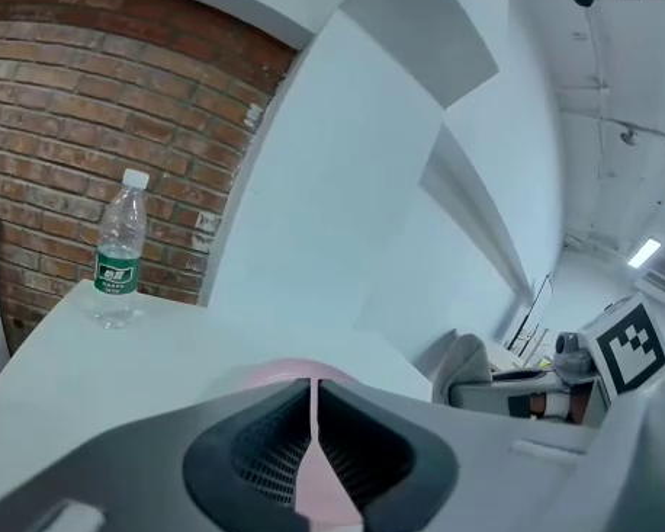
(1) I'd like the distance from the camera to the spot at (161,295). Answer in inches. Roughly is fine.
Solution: about 20 in
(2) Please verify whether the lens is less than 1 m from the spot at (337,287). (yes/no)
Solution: yes
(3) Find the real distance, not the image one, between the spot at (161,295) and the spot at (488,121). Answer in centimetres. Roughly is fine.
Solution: about 137 cm
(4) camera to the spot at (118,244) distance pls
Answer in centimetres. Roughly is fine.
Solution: about 20 cm
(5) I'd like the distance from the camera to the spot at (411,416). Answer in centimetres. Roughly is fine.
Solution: about 7 cm
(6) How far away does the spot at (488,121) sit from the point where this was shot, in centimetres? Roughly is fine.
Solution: about 74 cm
